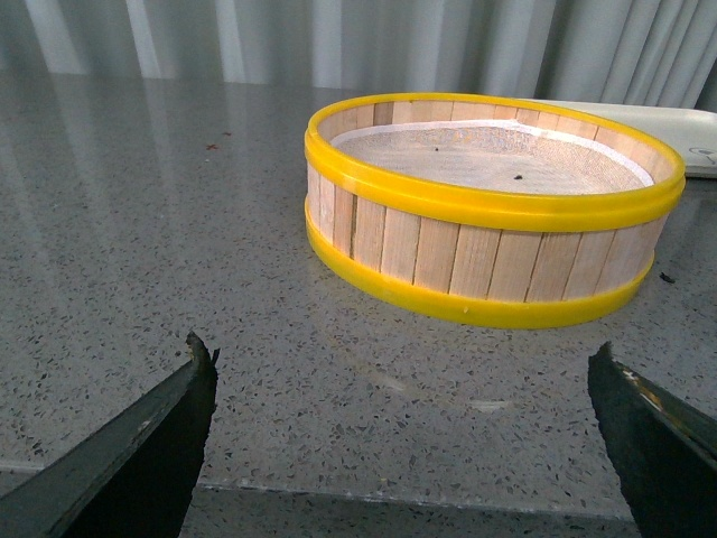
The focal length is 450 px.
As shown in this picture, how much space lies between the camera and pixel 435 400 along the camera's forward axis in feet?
0.584

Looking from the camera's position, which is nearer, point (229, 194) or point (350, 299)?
point (350, 299)

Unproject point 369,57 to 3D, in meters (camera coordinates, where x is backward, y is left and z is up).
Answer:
(-0.731, -0.018, 0.358)

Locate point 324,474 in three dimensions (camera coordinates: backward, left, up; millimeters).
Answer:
(-150, 11, -67)

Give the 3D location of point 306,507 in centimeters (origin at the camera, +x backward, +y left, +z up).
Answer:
(-14.3, 1.7, -7.4)

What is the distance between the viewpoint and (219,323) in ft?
0.697

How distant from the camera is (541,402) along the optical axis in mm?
179

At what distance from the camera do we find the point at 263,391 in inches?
7.01

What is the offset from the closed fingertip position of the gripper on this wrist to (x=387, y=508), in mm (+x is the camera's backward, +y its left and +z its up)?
(-41, 0, -53)

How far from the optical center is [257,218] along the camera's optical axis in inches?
12.15

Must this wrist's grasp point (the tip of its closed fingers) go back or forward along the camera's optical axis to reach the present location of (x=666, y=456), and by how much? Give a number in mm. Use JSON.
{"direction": "back", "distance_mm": 24}

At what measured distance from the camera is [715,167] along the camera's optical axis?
1.383 ft

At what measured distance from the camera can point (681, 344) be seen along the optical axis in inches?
8.47

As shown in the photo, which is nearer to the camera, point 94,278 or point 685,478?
point 685,478

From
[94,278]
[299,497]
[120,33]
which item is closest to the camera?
[299,497]

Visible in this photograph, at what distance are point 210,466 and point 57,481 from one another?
9.5 centimetres

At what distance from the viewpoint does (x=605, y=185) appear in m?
0.304

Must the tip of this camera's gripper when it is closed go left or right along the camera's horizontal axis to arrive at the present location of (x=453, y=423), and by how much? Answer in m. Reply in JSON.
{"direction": "right", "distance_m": 0.027}

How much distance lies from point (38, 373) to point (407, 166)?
250mm

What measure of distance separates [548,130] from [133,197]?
1.058 ft

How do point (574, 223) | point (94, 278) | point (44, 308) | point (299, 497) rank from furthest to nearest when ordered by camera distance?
point (94, 278), point (44, 308), point (574, 223), point (299, 497)

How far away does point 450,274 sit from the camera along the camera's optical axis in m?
0.208

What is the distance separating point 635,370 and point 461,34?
645 mm

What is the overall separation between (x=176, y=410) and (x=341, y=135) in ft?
0.909

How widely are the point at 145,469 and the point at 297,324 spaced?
0.143 m

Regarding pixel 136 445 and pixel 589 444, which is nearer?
pixel 136 445

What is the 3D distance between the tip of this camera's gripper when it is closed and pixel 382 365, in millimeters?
93
